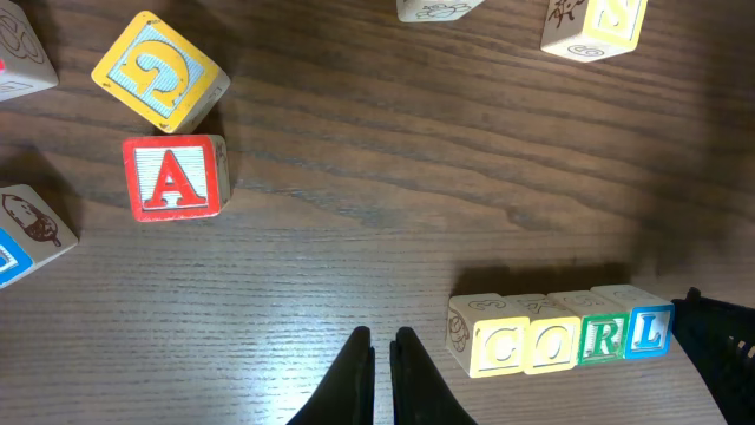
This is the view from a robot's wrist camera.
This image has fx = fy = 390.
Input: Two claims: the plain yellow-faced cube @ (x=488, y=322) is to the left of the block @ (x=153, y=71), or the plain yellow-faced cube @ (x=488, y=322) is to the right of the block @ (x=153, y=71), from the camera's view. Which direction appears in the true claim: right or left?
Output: right
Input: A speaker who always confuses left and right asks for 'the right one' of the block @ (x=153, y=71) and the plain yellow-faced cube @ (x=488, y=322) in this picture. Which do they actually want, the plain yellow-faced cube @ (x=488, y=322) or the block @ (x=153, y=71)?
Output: the block
